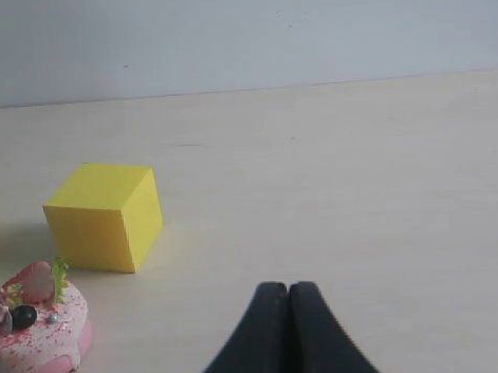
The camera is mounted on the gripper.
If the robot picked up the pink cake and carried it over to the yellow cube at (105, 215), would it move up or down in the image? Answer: Up
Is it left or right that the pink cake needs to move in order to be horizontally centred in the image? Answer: Right
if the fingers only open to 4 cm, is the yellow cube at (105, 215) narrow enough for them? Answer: No
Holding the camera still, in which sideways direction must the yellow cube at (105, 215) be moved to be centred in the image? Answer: Right
